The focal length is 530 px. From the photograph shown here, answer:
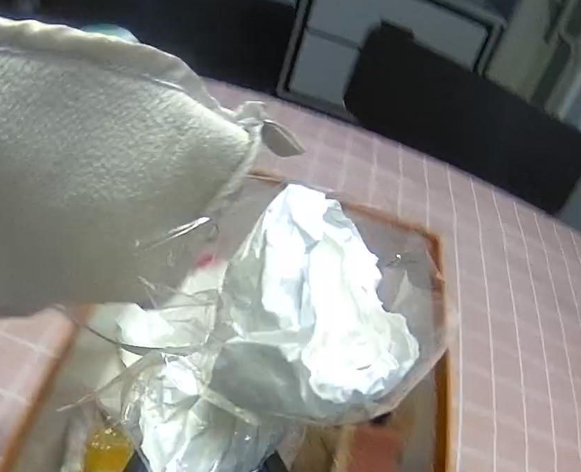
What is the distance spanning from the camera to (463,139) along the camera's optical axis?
2.583 ft

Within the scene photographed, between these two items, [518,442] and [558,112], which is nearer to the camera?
[518,442]

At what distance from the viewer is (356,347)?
0.106 m

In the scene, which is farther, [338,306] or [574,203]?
[574,203]

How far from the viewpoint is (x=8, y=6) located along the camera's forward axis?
2579mm

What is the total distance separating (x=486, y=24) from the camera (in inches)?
70.99

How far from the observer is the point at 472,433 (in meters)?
0.413

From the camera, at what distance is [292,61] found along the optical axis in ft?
6.821

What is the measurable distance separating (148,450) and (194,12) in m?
0.757

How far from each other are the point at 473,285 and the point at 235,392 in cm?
49.9

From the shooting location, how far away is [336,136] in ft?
2.353

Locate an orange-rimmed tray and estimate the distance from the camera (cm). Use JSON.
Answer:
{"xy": [445, 411], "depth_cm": 28.7}

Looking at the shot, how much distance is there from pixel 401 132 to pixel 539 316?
1.199 feet

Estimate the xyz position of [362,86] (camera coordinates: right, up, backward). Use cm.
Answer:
(11.8, 24.0, -81.3)

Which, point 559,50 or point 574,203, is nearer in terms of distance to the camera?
point 574,203

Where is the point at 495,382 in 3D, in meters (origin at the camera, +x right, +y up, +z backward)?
(0.201, -0.131, -0.465)

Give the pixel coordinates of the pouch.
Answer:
(7,187)

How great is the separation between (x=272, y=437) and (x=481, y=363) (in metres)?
0.410

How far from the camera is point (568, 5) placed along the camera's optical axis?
1504 millimetres
